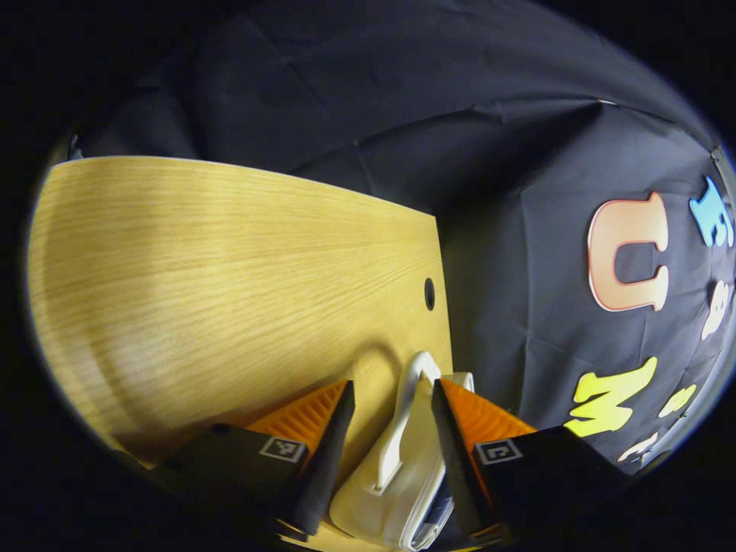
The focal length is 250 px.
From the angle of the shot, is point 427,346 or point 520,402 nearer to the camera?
point 427,346

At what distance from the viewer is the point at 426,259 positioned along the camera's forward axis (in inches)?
16.08

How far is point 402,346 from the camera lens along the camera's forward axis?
0.881ft

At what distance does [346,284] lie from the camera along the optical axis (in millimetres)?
182

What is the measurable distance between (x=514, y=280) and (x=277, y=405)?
1.633 ft

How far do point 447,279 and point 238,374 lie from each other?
1.614ft

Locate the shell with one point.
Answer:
[381,497]

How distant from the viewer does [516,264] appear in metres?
0.442

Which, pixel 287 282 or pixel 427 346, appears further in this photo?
pixel 427 346

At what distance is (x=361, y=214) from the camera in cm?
21.2

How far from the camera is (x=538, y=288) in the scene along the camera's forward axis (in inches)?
16.76

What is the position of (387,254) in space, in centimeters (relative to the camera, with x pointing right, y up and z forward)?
(2.0, 2.5, 25.7)

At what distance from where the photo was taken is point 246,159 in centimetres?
51.0

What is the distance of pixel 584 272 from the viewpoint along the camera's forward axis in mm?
370

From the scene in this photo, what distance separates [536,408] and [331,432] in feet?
2.163

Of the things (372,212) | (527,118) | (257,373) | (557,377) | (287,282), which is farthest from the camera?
(557,377)

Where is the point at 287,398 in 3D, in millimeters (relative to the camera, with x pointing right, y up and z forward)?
(-45, -73, 112)

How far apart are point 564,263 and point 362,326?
46.3cm
